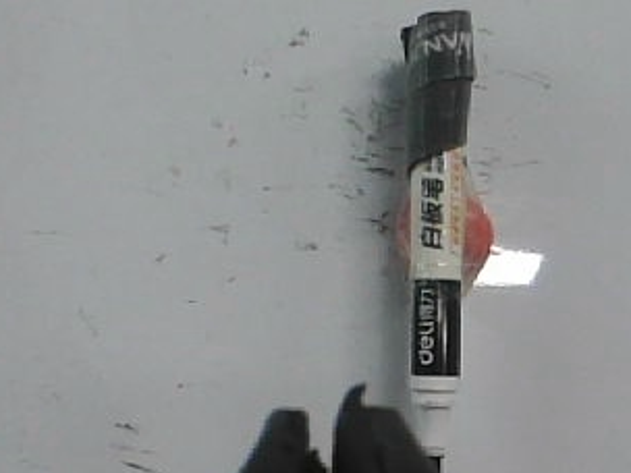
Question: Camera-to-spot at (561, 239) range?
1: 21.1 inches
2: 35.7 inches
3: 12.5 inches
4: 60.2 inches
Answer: 3

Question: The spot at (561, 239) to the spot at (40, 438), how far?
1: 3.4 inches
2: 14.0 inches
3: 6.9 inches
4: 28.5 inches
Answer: 3

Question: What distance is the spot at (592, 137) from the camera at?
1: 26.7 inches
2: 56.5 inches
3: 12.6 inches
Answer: 3

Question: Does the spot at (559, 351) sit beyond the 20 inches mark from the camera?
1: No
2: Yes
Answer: 1

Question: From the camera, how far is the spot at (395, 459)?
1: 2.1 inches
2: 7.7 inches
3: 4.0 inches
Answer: 3

